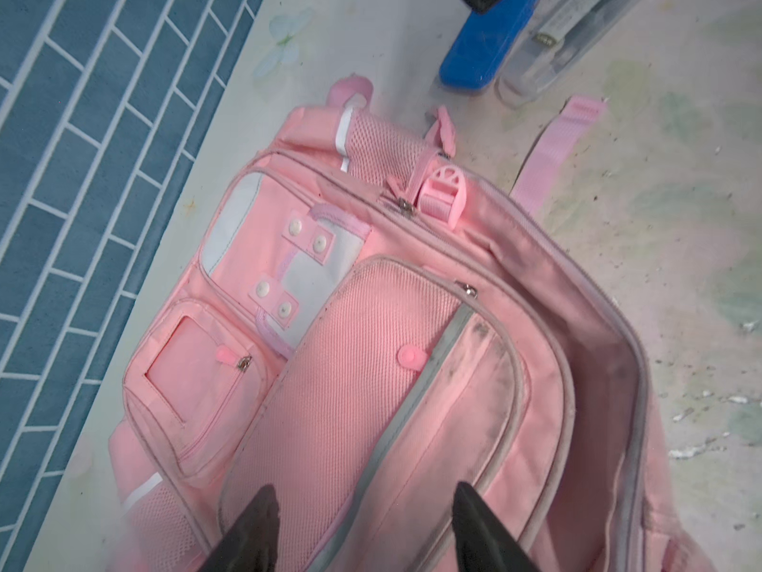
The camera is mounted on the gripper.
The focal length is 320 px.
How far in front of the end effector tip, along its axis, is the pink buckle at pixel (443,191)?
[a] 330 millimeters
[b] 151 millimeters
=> b
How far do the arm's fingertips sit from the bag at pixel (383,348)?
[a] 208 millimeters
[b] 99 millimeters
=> b
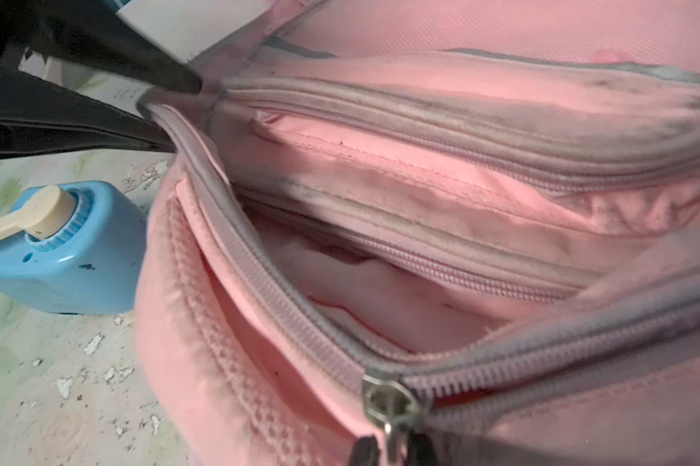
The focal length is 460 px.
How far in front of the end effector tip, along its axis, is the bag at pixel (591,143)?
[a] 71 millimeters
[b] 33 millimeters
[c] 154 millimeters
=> a
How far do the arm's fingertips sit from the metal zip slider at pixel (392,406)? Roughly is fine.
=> 14 millimeters
